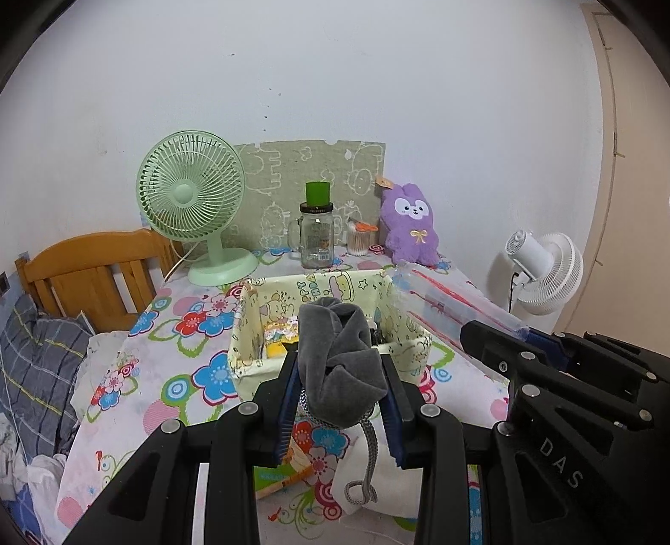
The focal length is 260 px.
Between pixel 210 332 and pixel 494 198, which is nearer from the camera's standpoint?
pixel 210 332

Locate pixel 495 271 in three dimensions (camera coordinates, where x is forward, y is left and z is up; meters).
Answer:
(0.843, -0.595, 0.013)

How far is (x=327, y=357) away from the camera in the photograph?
0.093 meters

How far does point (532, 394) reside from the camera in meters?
0.059

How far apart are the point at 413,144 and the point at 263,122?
0.386 m

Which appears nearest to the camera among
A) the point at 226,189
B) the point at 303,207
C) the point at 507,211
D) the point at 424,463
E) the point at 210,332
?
the point at 424,463

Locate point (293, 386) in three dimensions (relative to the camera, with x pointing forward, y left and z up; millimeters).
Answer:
(90, 16, -42)

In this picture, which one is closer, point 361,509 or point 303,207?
point 361,509

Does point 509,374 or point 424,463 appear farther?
point 509,374

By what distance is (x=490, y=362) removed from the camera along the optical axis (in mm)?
102

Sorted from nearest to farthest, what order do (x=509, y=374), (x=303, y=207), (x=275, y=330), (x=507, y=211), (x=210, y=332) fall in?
1. (x=509, y=374)
2. (x=275, y=330)
3. (x=210, y=332)
4. (x=303, y=207)
5. (x=507, y=211)

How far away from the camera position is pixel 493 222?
29.60 inches

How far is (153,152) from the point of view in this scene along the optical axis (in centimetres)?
34.4

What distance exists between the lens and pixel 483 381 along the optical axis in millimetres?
294

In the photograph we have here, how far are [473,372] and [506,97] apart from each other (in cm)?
81.3

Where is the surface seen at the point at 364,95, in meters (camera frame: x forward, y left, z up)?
(0.547, -0.073, 0.446)

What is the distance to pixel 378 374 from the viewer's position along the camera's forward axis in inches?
3.57

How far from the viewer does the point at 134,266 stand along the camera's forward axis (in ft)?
2.015

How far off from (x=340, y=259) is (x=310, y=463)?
485 mm

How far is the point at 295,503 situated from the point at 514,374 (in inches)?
8.59

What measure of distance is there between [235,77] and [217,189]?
0.346 meters

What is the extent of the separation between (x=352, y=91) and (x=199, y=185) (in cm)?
43.3

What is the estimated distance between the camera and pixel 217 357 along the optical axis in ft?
1.102
